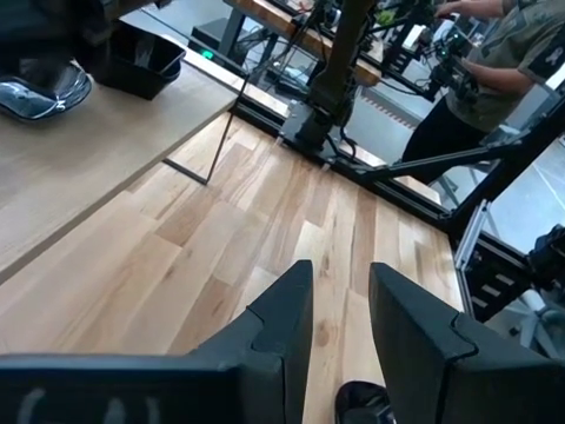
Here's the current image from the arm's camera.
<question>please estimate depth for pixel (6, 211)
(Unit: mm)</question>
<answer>242</answer>
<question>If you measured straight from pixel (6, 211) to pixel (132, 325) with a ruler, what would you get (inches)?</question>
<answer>7.0</answer>
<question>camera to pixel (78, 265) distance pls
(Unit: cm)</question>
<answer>40.4</answer>
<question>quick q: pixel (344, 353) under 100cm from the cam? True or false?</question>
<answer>True.</answer>
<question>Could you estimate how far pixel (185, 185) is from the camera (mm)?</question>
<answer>566</answer>
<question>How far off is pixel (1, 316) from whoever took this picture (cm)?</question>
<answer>34.1</answer>
